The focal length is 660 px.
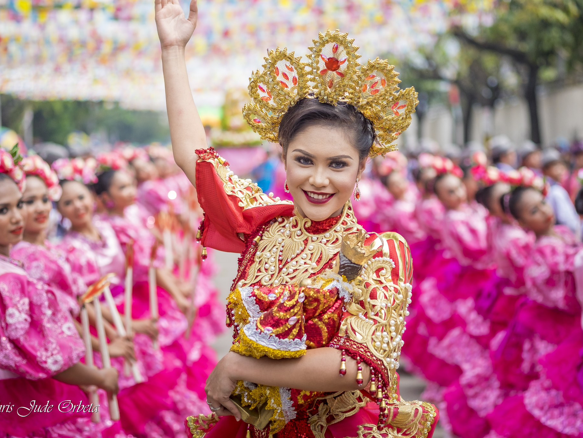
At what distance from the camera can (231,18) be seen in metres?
11.3

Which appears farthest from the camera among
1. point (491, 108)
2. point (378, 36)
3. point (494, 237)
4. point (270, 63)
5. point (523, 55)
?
point (491, 108)

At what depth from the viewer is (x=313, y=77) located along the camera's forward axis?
203 centimetres

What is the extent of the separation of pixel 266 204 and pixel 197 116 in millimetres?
379

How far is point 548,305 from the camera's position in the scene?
169 inches

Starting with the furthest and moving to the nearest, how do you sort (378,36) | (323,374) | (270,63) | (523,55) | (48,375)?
(523,55) → (378,36) → (48,375) → (270,63) → (323,374)

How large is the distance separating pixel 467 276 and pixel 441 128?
1454 inches

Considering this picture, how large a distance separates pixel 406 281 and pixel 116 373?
1.73m

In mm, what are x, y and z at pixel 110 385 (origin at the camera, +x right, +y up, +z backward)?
(-833, -768, -3030)

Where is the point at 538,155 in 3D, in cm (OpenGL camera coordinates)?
(320, 82, -847)

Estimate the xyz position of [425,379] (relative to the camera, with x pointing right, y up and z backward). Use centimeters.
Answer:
(124, -148, -606)

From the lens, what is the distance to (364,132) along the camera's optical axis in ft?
6.68

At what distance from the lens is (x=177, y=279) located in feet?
17.9

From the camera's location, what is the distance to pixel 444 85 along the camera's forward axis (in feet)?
113

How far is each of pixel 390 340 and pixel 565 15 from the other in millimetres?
11557

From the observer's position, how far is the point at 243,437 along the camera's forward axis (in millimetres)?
2138

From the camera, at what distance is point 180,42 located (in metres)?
2.21

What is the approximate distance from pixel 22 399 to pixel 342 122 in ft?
6.54

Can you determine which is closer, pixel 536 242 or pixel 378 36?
pixel 536 242

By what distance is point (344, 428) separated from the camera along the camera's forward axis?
80.0 inches

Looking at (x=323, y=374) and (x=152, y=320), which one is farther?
(x=152, y=320)

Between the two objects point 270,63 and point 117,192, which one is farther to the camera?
point 117,192

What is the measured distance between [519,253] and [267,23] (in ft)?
26.1
